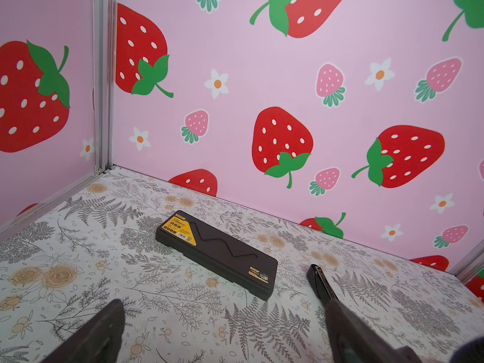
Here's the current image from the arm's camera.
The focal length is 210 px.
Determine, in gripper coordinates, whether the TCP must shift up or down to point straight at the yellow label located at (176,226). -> Down
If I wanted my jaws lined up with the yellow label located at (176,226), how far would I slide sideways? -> Left by 9.9 centimetres
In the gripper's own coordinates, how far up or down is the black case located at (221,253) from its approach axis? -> Down by 19.3 centimetres
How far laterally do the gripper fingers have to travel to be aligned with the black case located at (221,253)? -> Left by 0.6 centimetres
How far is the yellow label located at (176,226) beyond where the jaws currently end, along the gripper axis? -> 29.3 centimetres
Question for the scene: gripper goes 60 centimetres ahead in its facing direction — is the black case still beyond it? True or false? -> False
